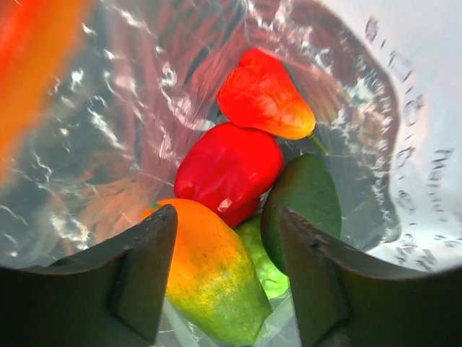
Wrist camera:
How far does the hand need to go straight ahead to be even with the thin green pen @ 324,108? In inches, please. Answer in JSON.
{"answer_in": null}
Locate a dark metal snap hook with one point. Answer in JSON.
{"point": null}
If the jaws kept going straight ahead, would they pass within 2 inches of the orange-red pepper @ 263,95? Answer in JSON.
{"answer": true}
Find a red pepper and give the pixel. Answer in JSON.
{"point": [227, 170]}
